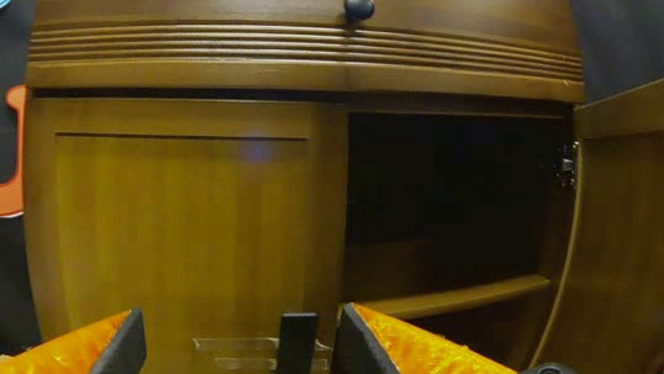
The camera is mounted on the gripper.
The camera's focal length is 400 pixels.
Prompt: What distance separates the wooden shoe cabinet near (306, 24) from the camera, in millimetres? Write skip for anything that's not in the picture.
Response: 287 mm

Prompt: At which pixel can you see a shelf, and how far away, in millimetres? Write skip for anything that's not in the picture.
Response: (454, 298), 355 mm

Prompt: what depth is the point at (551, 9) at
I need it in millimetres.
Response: 352 mm

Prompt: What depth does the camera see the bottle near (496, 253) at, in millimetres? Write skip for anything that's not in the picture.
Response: skip

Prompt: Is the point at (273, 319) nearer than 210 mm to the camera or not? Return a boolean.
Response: false

